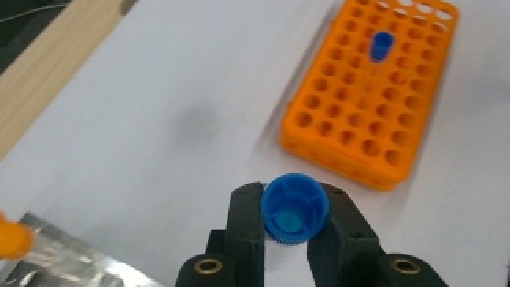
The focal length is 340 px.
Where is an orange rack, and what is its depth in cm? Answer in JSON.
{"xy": [356, 119], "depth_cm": 32.9}
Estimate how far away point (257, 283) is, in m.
0.079
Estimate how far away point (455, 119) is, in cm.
38.5
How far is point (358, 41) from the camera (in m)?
0.360
